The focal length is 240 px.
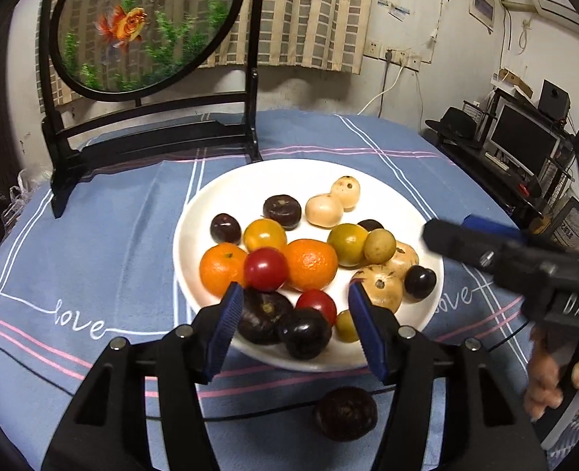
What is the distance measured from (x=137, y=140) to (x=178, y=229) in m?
0.214

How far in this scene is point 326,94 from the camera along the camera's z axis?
2.945 feet

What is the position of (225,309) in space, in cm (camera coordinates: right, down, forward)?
(-2.7, 3.2, 9.6)

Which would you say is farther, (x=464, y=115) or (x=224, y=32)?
(x=464, y=115)

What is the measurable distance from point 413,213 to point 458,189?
18.8 cm

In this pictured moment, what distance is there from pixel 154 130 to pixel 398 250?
35.8cm

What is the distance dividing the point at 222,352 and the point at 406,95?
50.66 inches

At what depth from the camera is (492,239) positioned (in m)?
0.073

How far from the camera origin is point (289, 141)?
1.276 ft

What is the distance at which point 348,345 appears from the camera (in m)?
0.156

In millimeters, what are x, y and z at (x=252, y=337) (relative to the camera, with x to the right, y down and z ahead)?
(-24, 65, 140)

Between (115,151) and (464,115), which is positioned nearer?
(115,151)

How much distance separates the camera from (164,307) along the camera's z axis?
173 millimetres

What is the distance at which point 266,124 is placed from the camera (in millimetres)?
440

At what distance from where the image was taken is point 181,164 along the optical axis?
0.334m

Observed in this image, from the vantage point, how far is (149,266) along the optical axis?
0.650 ft

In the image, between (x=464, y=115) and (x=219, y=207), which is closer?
(x=219, y=207)
